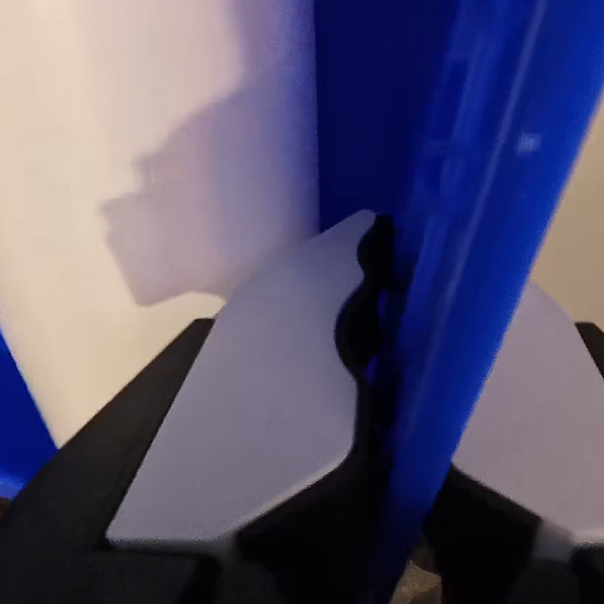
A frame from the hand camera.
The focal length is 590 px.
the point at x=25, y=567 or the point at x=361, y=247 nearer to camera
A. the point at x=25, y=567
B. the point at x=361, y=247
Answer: A.
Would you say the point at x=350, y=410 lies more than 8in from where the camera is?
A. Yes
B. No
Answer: B.
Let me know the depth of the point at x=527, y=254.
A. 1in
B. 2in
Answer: B.
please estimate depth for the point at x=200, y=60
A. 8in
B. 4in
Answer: B.
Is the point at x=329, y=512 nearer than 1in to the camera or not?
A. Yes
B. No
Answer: B.
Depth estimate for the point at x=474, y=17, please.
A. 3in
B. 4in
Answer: A.
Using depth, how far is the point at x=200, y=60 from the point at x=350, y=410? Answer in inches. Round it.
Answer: 2in.
